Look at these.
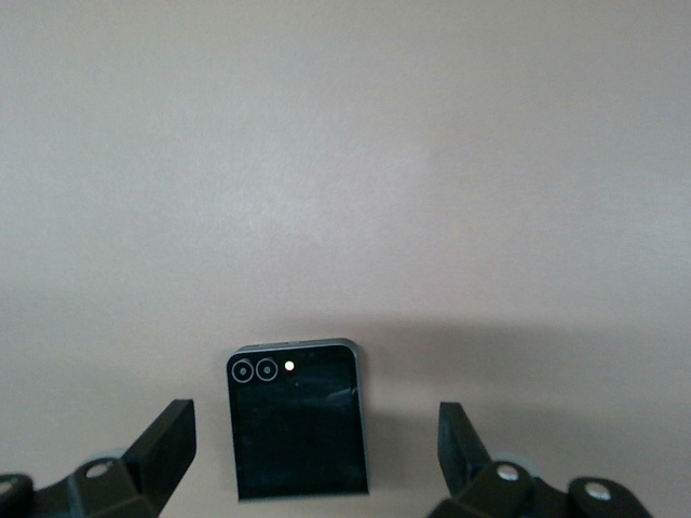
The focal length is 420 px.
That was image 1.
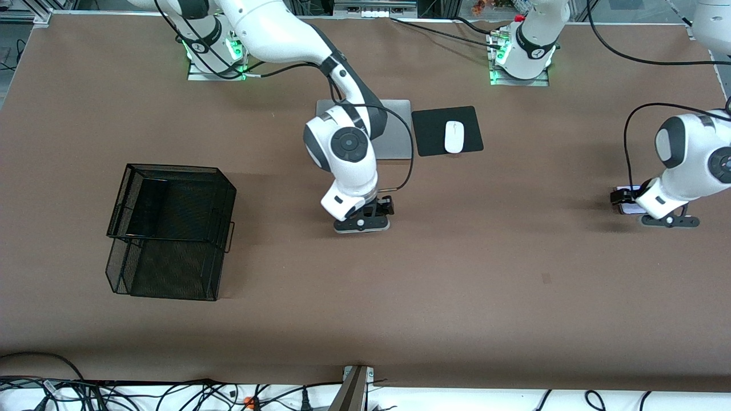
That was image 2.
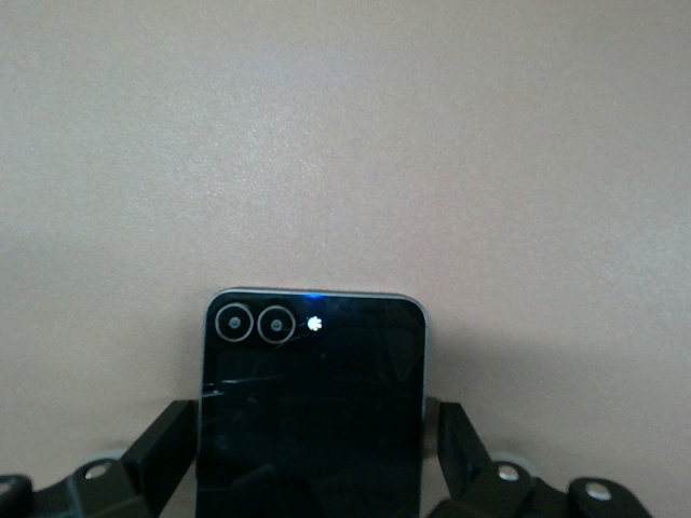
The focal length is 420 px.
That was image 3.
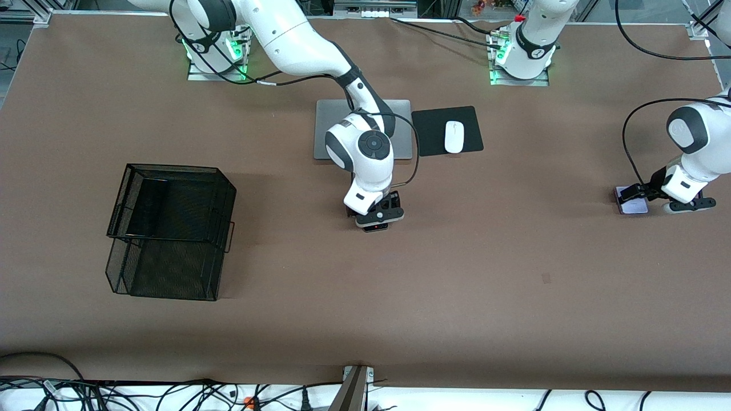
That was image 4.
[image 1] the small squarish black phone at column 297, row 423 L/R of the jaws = left
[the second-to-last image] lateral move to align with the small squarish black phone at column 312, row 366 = left: 1 millimeter
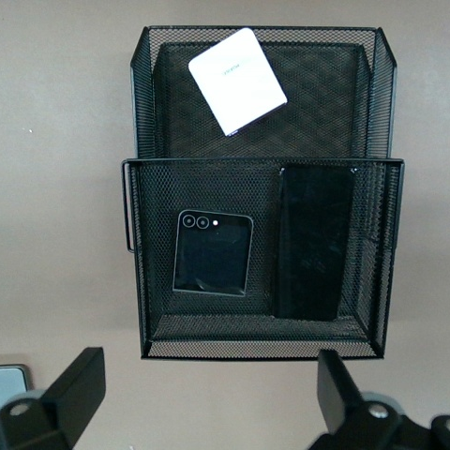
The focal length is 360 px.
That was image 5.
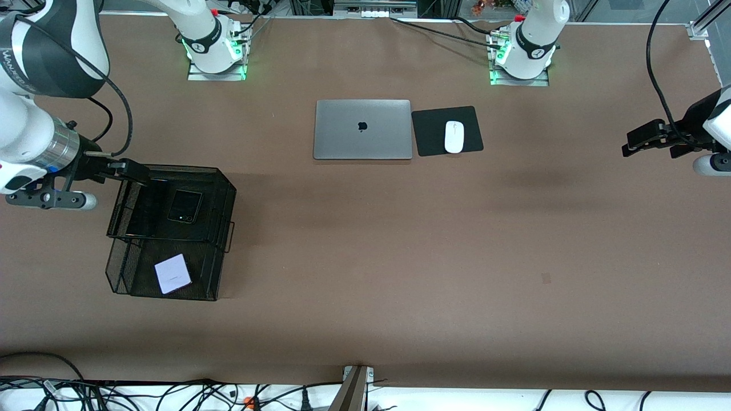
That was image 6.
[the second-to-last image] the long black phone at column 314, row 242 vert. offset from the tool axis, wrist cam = up: 22 millimeters
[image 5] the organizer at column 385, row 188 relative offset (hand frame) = right: 155 millimeters, up: 74 millimeters and forward: 195 millimeters
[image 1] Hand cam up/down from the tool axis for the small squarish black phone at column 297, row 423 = down
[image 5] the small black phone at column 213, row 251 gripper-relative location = left: 12 millimeters, up: 13 millimeters and forward: 195 millimeters
